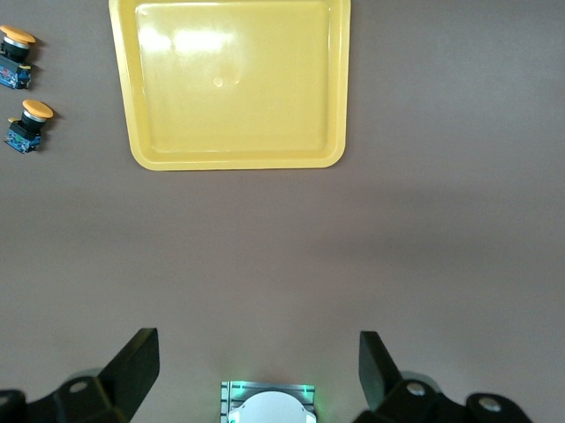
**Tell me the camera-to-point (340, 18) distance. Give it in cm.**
48.3

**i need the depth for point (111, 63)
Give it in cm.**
51.7

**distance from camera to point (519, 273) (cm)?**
63.3

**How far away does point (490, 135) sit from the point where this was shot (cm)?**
55.4

